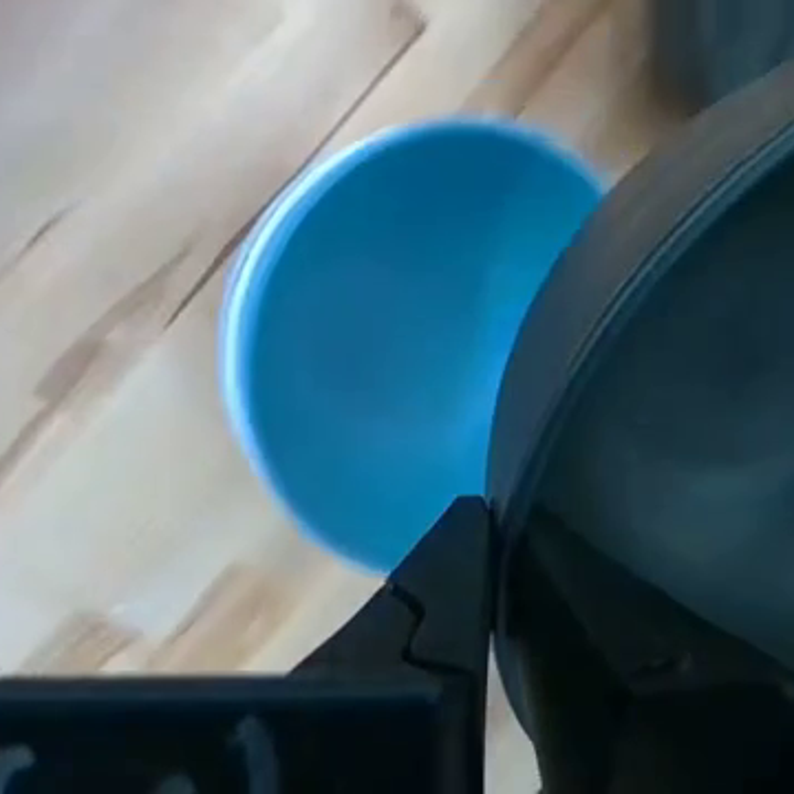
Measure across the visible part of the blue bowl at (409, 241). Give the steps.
True span ≈ 16.4 cm
Opposite edges: (300, 520), (462, 119)
Span in the image = sqrt((462 - 300)^2 + (520 - 119)^2) = 432 px
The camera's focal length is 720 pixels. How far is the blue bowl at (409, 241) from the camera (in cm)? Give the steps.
Distance from the camera = focal length * true span / span in the image = 720 * 16.4 / 432 = 27.3 cm
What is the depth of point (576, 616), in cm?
6.8
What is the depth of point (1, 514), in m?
0.280
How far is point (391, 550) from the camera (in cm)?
28.1
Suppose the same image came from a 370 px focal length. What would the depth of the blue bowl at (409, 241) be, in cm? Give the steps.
Distance from the camera = focal length * true span / span in the image = 370 * 16.4 / 432 = 14.0 cm
